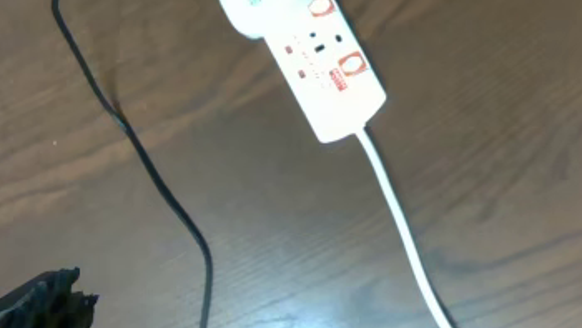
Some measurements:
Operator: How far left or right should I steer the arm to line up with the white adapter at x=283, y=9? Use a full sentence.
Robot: The arm's lateral step to align the jaws with the white adapter at x=283, y=9 is 0.035 m to the left.
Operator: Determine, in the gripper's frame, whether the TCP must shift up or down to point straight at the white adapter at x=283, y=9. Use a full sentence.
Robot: In the gripper's own frame, the vertical direction toward the white adapter at x=283, y=9 is down.
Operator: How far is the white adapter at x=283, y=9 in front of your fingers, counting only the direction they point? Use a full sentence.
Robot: Ignoring sideways offset, the white adapter at x=283, y=9 is ahead of the fingertips along the tool axis by 0.326 m.
